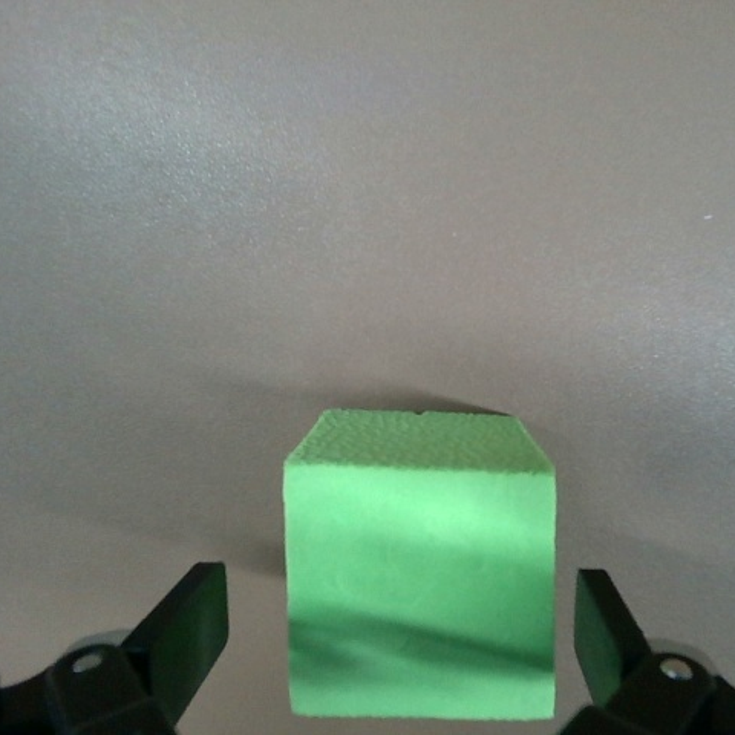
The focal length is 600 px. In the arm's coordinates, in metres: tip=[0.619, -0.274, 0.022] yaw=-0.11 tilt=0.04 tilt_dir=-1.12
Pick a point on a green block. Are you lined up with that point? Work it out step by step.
Green block: pixel (418, 590)
Where the gripper would land: (402, 598)
Offset right in the image ≈ 0.005 m
Offset up in the image ≈ 0.018 m
Image right, in the arm's axes = (cos(yaw), sin(yaw)) = (cos(-0.11), sin(-0.11)) = (0.994, -0.110)
Image up, in the arm's axes = (-sin(yaw), cos(yaw)) = (0.110, 0.994)
Move = offset right × image right + offset up × image up = 0.005 × (0.994, -0.110) + 0.018 × (0.110, 0.994) = (0.007, 0.017) m
Goal = tip + move = (0.619, -0.274) + (0.007, 0.017) = (0.626, -0.257) m
Distance to move = √(0.007² + 0.017²) = 0.018 m
Lined up (within 0.02 m)? 0.018 < 0.02, so yes
